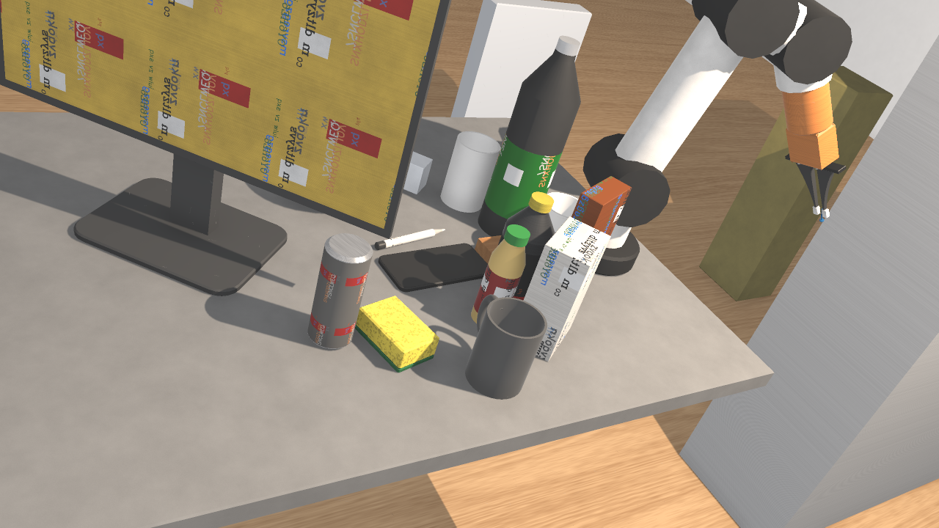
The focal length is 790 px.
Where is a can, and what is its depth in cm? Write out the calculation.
Position in the image: (339, 290)
Endpoints: (316, 286), (362, 295)
Size in the image = √((362 - 316)² + (295 - 286)²) = 47 px
Physical size ≈ 5.2 cm
Depth = focal length × physical size / size in the image = 790 × 5.2 / 47 = 87.4 cm
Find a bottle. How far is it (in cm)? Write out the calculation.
Position in the image: (533, 137)
Endpoints: (507, 129), (564, 147)
Size in the image = √((564 - 507)² + (147 - 129)²) = 60 px
Physical size ≈ 8.5 cm
Depth = focal length × physical size / size in the image = 790 × 8.5 / 60 = 111.9 cm
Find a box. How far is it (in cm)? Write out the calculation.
Position in the image: (564, 279)
Endpoints: (533, 277), (582, 299)
Size in the image = √((582 - 533)² + (299 - 277)²) = 54 px
Physical size ≈ 6.8 cm
Depth = focal length × physical size / size in the image = 790 × 6.8 / 54 = 99.5 cm
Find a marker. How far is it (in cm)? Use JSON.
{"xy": [406, 238], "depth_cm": 112.9}
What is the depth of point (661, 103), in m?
1.095
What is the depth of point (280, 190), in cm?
93.5
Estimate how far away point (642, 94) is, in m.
4.069
